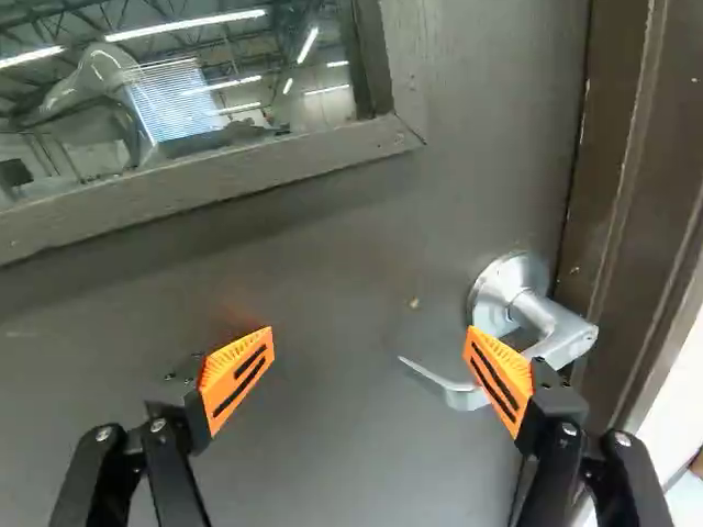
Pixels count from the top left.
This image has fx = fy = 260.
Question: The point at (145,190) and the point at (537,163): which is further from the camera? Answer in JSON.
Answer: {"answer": "point at (537,163)"}

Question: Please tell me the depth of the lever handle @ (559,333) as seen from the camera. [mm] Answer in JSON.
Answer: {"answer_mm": 184}

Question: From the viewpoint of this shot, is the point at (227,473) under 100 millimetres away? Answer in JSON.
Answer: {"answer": false}

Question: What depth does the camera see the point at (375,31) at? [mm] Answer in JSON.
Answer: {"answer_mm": 128}

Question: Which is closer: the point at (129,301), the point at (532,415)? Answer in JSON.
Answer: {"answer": "point at (532,415)"}

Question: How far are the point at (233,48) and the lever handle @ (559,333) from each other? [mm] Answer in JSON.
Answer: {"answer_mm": 256}

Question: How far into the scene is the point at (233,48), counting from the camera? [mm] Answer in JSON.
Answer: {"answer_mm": 120}

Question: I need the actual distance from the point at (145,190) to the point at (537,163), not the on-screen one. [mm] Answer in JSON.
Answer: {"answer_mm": 250}

